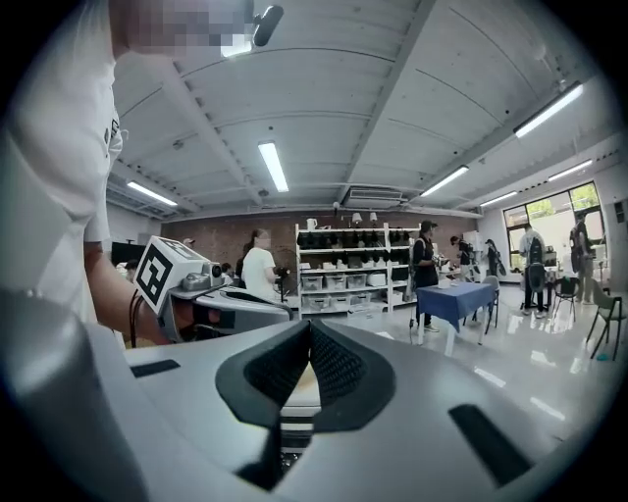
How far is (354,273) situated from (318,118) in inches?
111.86

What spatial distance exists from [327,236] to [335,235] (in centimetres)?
17.1

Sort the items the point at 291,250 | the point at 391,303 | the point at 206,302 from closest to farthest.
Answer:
the point at 206,302
the point at 391,303
the point at 291,250

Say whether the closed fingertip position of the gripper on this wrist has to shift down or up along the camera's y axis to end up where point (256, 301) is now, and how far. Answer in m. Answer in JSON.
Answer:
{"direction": "down", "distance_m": 0.026}

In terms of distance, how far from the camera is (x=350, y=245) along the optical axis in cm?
318.0

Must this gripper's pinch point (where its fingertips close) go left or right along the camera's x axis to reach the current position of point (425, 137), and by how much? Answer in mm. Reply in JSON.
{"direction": "right", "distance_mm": 1650}

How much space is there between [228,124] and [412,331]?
3933mm

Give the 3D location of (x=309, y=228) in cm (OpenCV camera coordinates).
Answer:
(-11.2, -45.0, 318.2)

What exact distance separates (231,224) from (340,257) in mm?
2933

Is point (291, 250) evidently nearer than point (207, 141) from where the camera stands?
No

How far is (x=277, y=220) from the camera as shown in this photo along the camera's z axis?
3.725m

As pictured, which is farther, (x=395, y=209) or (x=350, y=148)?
(x=395, y=209)

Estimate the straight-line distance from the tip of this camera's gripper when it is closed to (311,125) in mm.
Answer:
2228

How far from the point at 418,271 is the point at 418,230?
1835 mm

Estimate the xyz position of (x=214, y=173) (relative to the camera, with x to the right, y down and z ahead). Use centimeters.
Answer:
(-189.6, -145.4, 232.7)

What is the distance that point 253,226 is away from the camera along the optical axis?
3.656 metres

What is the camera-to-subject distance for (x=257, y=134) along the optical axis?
5.442 feet

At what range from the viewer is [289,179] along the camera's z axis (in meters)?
2.918

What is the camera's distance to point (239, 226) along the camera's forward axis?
362.2cm

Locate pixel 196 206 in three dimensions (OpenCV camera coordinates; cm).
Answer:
(-326.6, -120.5, 341.7)

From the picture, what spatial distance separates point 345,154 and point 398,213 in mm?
2470

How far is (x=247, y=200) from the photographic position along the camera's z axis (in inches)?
141.32

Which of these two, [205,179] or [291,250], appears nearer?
[205,179]

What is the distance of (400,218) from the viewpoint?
3738 millimetres

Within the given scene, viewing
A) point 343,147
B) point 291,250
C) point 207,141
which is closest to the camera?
point 207,141

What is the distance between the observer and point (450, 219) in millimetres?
3688

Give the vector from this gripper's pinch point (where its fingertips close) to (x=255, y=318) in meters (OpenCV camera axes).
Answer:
(-0.056, 0.020, 0.039)
